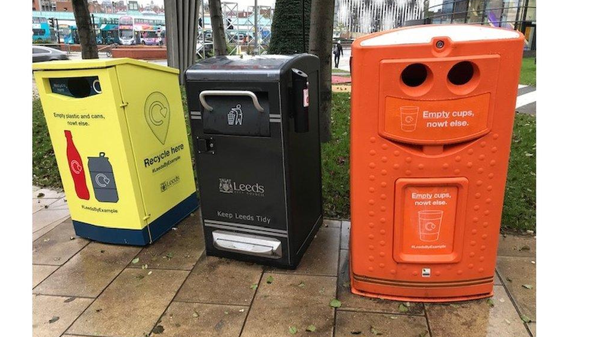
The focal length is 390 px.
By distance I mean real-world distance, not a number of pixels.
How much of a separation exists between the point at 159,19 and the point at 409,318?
5630 cm

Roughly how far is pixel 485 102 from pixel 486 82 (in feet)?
0.34

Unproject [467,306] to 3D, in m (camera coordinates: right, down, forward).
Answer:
(1.04, 0.85, 2.43)

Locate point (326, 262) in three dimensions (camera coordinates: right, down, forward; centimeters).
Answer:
(20, 70, 294)

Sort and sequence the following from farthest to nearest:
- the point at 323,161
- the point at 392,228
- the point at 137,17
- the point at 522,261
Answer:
the point at 137,17
the point at 323,161
the point at 522,261
the point at 392,228

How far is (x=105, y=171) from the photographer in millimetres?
2988

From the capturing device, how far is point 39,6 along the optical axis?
50.2 m

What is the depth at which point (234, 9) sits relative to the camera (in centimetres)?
2738

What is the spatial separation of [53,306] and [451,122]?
2666 millimetres

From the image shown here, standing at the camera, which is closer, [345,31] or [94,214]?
[94,214]

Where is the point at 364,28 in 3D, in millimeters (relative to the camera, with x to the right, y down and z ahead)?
(10027, -21531, 60294)

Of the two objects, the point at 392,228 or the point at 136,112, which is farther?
the point at 136,112

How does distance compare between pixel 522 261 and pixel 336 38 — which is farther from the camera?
pixel 336 38

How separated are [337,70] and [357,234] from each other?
18731 millimetres

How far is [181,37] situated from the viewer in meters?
8.19

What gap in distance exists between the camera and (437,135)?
2082mm

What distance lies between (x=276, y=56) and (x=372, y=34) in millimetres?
879

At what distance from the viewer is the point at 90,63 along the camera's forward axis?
2.70 m

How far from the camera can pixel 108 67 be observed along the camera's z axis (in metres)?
2.69

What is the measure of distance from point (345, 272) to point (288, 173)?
0.84m

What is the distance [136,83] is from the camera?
2.94 metres

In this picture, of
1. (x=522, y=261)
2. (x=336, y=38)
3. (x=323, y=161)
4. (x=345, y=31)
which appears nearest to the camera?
(x=522, y=261)

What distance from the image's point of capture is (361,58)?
2.04 meters
